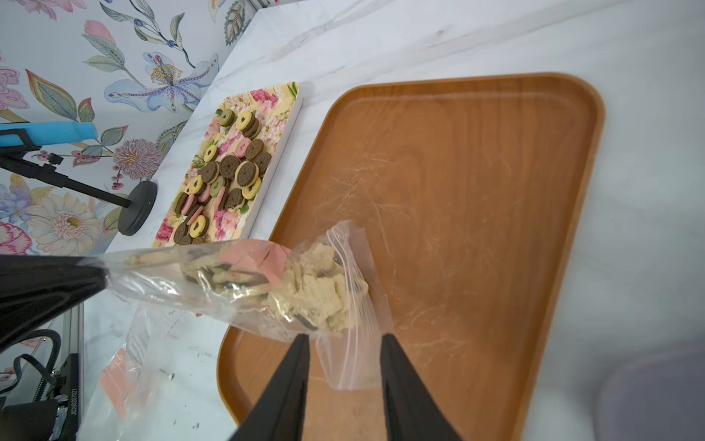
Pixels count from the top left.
Question: What distance along the pointing axis separates the jaws from the brown tray near (456, 164)?
Answer: 0.119 meters

Question: If we only count the gripper's forward direction, how far is the ziploc bag near (336, 291) from the fingertips?
Answer: 0.055 meters

Question: What planar nudge makes the fingers point straight at the floral tray near (273, 103)?
Answer: Left 0.110 meters and up 0.058 meters

